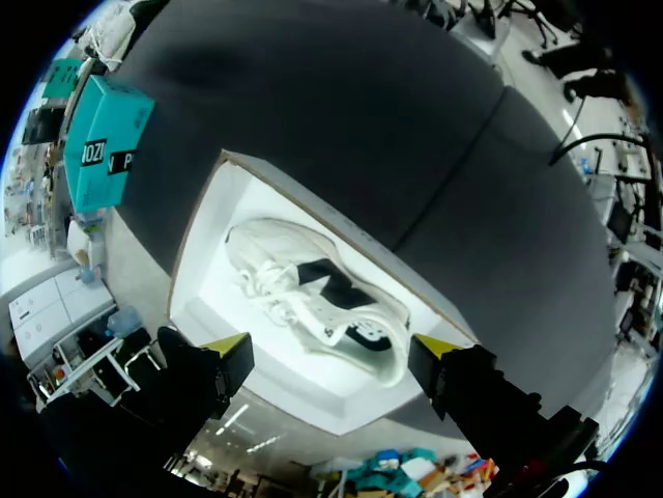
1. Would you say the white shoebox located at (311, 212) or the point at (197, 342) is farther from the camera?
the point at (197, 342)
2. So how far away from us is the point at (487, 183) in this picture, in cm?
24.9 cm
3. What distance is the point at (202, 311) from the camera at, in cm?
34.7 cm
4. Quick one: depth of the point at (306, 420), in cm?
29.1 cm
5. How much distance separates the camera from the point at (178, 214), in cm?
33.8 cm
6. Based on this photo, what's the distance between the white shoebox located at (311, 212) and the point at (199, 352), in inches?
6.2 in
